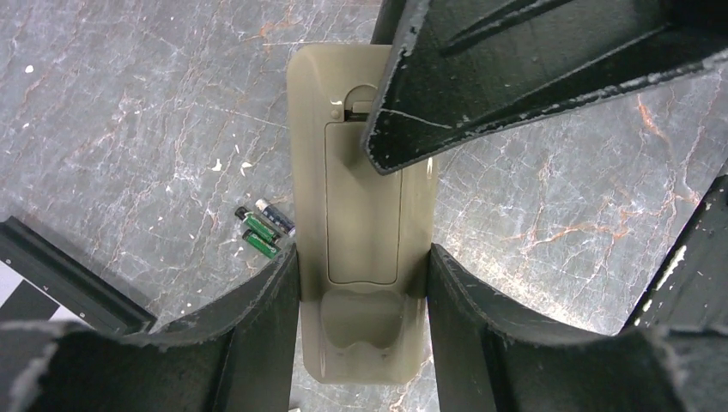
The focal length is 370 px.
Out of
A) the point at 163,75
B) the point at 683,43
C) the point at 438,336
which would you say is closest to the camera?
the point at 683,43

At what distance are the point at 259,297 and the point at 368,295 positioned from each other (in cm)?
4.9

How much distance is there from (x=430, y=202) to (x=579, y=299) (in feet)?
0.801

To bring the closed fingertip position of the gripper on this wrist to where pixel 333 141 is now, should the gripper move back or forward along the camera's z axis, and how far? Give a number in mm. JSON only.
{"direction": "back", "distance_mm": 37}

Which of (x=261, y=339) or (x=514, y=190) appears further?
(x=514, y=190)

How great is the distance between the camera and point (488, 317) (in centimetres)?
7.8

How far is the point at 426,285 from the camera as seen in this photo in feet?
0.437

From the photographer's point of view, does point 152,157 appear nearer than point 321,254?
No

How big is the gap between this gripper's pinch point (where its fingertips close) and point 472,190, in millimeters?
194

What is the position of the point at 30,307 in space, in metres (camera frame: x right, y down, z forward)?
(-0.244, 0.072, 0.264)

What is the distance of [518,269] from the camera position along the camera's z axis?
0.306m

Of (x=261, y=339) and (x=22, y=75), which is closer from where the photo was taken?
(x=261, y=339)

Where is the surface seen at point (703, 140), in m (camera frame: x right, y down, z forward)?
(0.296, -0.059, 0.326)

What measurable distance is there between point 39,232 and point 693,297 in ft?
1.792

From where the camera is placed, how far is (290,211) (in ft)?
1.032

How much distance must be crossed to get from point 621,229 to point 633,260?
27mm

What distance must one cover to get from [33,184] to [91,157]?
53 millimetres

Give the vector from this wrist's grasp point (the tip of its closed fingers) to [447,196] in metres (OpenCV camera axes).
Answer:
(0.068, -0.028, 0.168)

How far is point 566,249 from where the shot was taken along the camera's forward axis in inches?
12.15

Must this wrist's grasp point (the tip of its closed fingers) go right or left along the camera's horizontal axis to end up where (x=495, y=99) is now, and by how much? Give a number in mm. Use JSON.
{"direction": "right", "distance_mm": 32}

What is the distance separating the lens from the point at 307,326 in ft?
0.460

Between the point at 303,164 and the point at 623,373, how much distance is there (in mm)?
99

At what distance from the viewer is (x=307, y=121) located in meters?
0.113

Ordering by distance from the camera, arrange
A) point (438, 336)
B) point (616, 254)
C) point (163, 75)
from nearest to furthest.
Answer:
point (438, 336) → point (616, 254) → point (163, 75)

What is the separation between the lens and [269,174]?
32.0cm

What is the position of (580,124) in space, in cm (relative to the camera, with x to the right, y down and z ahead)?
(18.8, -7.4, 32.8)

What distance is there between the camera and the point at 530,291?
0.303 metres
